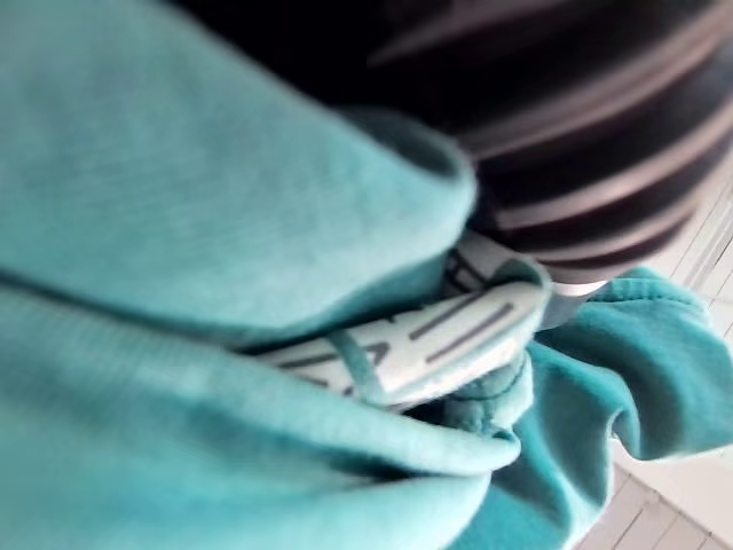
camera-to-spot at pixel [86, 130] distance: 39 millimeters
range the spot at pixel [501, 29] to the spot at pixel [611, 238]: 52 millimeters
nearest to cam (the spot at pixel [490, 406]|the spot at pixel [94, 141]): the spot at pixel [94, 141]
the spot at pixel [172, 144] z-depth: 42 millimeters
